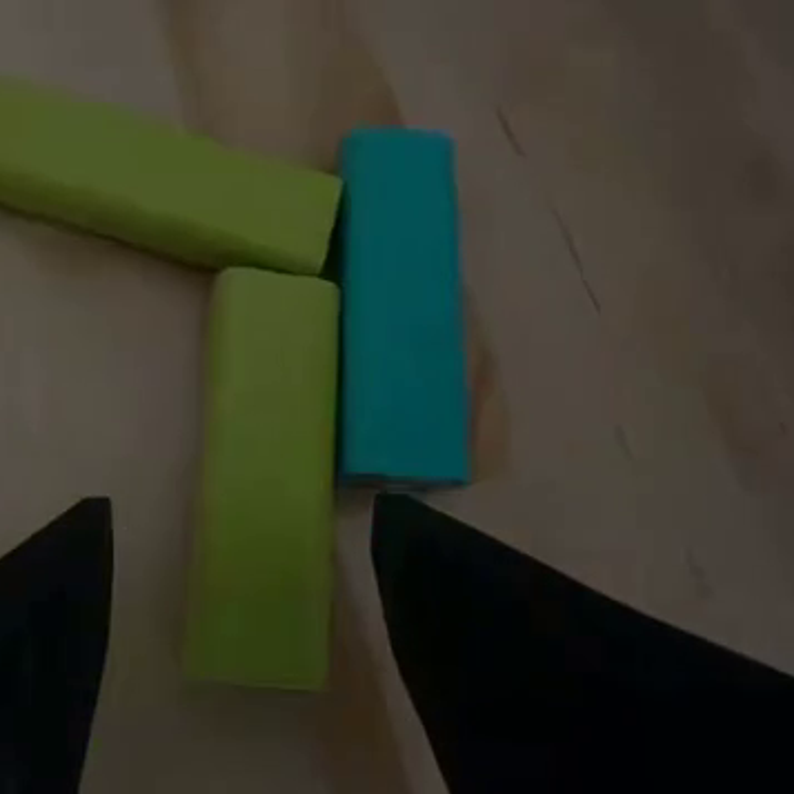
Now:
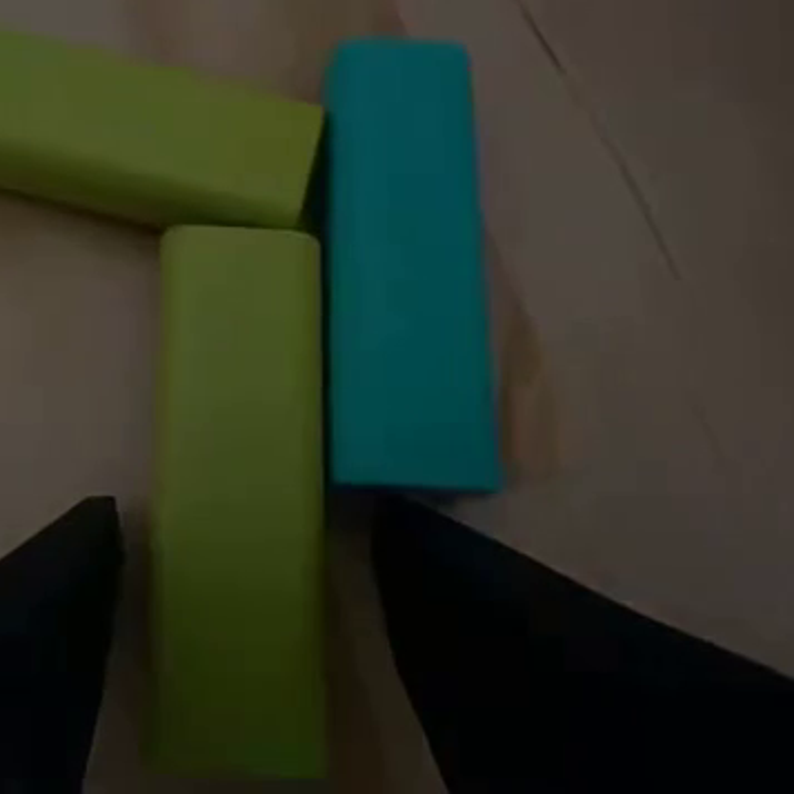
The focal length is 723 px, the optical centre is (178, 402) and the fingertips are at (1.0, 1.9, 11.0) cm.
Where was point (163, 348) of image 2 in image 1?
[216, 366]
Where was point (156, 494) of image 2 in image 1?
[199, 481]
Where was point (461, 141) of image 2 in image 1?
[446, 213]
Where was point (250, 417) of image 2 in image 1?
[281, 422]
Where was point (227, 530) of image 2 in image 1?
[258, 507]
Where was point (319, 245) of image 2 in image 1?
[338, 290]
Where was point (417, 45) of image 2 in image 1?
[413, 134]
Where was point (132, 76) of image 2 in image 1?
[193, 149]
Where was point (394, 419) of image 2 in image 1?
[392, 426]
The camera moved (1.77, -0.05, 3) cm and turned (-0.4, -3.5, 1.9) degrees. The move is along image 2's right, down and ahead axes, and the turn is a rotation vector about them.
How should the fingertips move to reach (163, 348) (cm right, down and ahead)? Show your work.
Same point in image 1: (216, 366)
Lens distortion: small
Corrected for the turn = (216, 366) rotated by (0.4, 3.5, -1.9) degrees = (259, 359)
Parallax in x = 259 - 163 = 96 px
Pixels from centre = 259 - 178 = 81 px
Depth = (focal length × move right - pixels from centre × move ahead) / parallax = (723 × 1.77 - 81 × 3) / 96 = (1279.71 - 243) / 96 = 1036.71 / 96 = 10.8 cm
Right of the camera = (x - centre x) × depth / focal length = (163 - 178) × 10.8 / 723 = -0.2 cm
Down from the camera = (y - centre y) × depth / focal length = (348 - 402) × 10.8 / 723 = -0.8 cm
Offset = (right, down, depth) - fingertips = (-0.2, -0.8, 10.8) - (1.0, 1.9, 11.0) = (-1.2, -2.7, -0.2) cm
Would the fingertips close on that exact spot? no
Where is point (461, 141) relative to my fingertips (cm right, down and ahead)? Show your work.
Same point in image 1: (446, 213)
Lens distortion: small
Corrected for the turn = (446, 213) rotated by (0.4, 3.5, -1.9) degrees = (491, 193)
Parallax in y = 193 - 141 = 52 px
Pixels from centre = 193 - 402 = -209 px
Depth = (focal length × move down - pixels from centre × move ahead) / parallax = (723 × (-0.05) - (-209) × 3) / 52 = (-36.15 - (-627)) / 52 = 590.85 / 52 = 11.4 cm
Right of the camera = (x - centre x) × depth / focal length = (461 - 178) × 11.4 / 723 = 4.5 cm
Down from the camera = (y - centre y) × depth / focal length = (141 - 402) × 11.4 / 723 = -4.1 cm
Offset = (right, down, depth) - fingertips = (4.5, -4.1, 11.4) - (1.0, 1.9, 11.0) = (3.5, -6.0, 0.4) cm
Would the fingertips close on that exact spot? no
